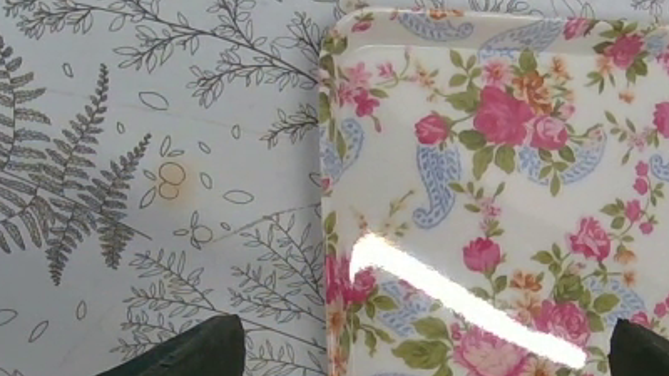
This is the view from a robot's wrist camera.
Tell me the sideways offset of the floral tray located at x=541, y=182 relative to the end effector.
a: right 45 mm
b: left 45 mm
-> a: right 45 mm
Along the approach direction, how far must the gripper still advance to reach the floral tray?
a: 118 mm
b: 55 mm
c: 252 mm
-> a: 118 mm
